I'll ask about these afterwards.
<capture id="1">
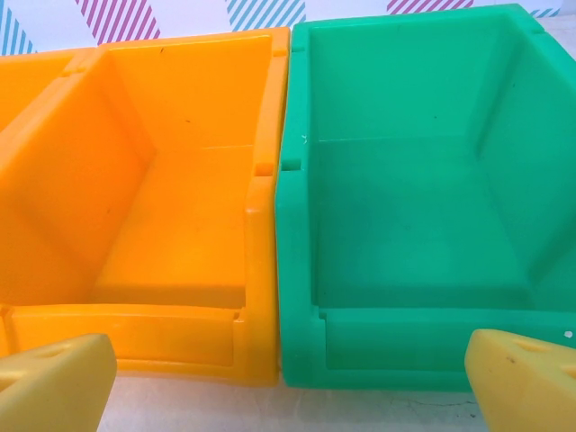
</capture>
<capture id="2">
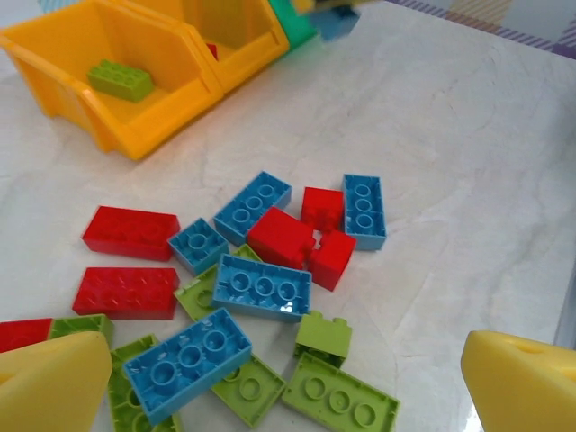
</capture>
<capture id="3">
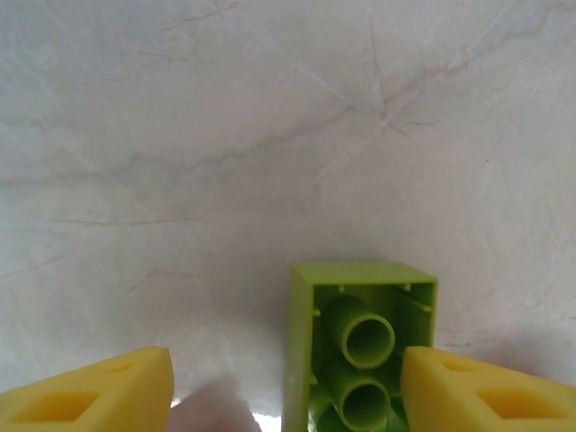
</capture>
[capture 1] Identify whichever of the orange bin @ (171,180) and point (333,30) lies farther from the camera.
The orange bin @ (171,180).
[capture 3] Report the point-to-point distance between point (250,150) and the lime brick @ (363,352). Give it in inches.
Roughly 2.4in.
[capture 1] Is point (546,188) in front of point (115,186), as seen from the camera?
Yes.
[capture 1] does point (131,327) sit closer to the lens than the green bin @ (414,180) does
Yes.
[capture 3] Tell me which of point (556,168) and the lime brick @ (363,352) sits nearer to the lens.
The lime brick @ (363,352).
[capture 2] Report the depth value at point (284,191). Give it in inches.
Roughly 11.6in.
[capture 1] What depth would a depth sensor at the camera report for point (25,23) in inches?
Roughly 16.7in.
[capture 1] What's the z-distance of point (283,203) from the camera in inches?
Roughly 4.4in.
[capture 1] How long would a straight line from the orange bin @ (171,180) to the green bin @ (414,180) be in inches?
Roughly 6.2in.
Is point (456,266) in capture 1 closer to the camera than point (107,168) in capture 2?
Yes.
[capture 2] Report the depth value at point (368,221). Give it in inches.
Roughly 11.1in.
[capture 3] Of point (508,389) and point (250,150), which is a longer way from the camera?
Point (250,150).
